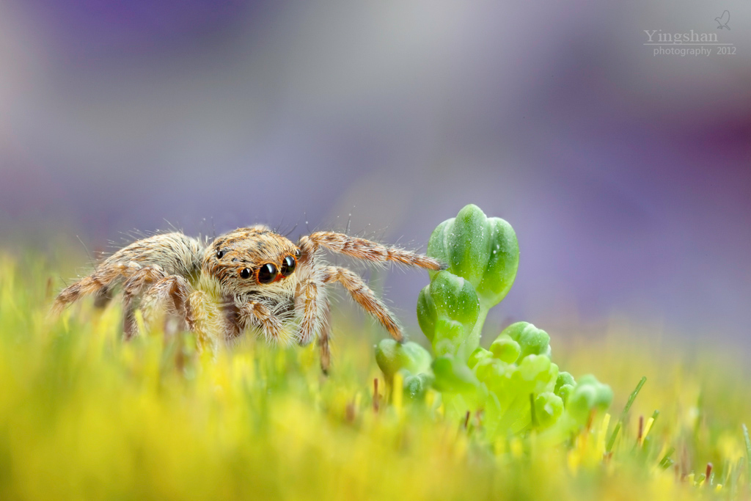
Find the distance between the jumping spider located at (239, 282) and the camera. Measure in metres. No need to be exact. 0.03 m
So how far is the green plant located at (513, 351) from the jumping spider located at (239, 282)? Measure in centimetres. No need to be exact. 1 cm
